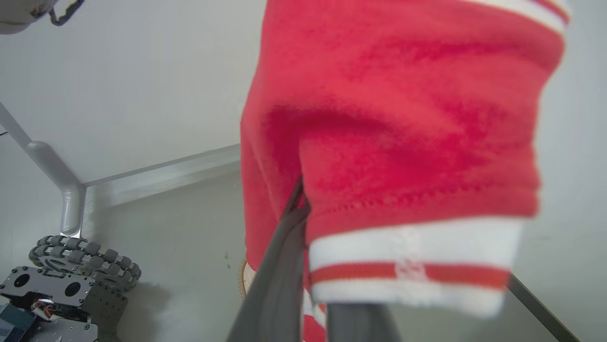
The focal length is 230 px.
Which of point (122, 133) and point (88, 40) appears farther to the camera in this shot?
point (122, 133)

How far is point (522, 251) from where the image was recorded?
569 millimetres

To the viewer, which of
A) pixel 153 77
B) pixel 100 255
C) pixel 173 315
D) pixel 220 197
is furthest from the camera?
pixel 220 197

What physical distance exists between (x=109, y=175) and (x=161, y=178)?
0.163m

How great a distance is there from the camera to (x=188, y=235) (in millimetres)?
694

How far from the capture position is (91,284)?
1.354 feet

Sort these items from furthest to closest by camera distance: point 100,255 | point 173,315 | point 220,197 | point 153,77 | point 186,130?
1. point 220,197
2. point 186,130
3. point 153,77
4. point 173,315
5. point 100,255

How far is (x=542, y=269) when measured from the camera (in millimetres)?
540

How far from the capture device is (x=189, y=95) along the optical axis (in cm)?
65.8

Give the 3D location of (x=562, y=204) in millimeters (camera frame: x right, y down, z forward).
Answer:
(558, 35, 485)

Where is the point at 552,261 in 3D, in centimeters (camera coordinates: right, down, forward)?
(57.8, 17.2, 52.1)

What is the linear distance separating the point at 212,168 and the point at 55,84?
41.3 centimetres

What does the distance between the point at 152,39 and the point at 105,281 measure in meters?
0.548

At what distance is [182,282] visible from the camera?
0.597m

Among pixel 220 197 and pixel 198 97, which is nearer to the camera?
pixel 198 97

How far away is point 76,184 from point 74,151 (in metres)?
0.139

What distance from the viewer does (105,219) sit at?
716 mm

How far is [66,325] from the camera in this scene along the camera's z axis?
376mm

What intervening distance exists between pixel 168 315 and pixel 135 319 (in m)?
0.079

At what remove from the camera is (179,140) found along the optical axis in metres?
0.697

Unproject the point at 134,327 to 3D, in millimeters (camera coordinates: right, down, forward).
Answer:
(-379, 312, 510)

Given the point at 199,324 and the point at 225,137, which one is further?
the point at 225,137

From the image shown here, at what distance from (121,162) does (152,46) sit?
14.26 inches
